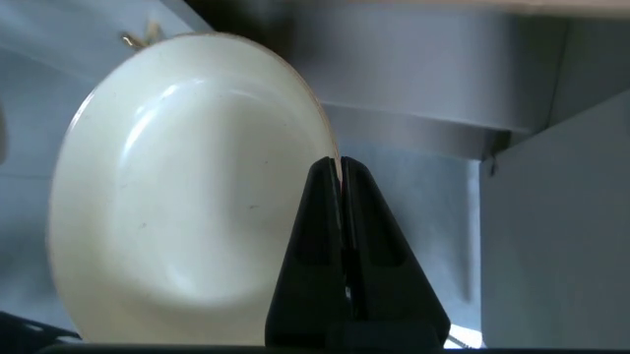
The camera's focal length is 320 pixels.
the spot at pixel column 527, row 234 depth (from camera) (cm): 44.7
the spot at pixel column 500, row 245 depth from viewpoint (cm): 55.6
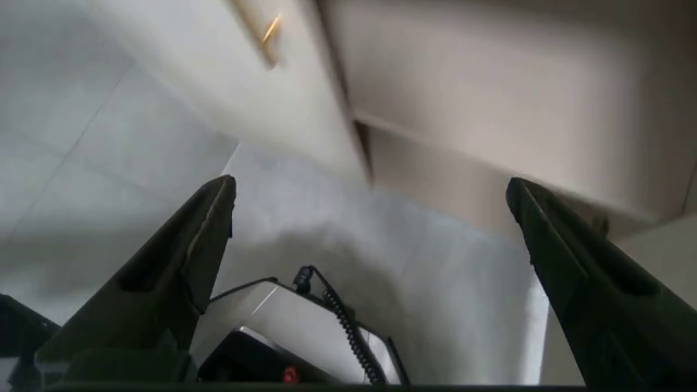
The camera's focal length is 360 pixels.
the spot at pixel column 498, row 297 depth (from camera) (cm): 77.0
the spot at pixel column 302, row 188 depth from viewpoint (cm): 93.2
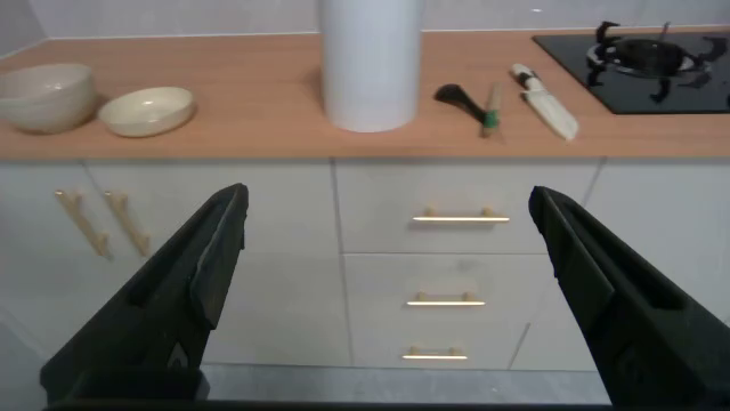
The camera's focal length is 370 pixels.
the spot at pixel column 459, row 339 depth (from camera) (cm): 79.5
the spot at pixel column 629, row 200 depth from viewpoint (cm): 53.0
